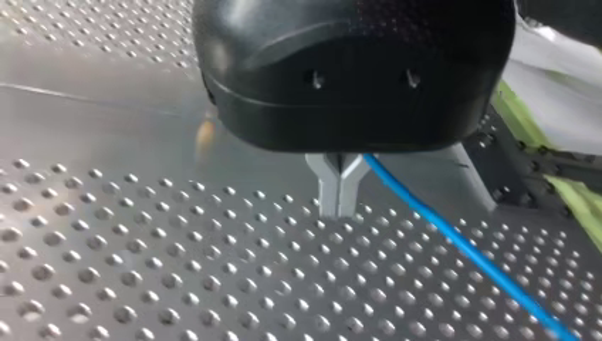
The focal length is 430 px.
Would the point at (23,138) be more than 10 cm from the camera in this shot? Yes
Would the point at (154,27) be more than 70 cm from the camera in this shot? No
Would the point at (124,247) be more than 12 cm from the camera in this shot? Yes
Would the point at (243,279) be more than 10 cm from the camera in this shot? Yes
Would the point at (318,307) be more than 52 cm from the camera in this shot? No
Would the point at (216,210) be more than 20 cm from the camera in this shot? Yes
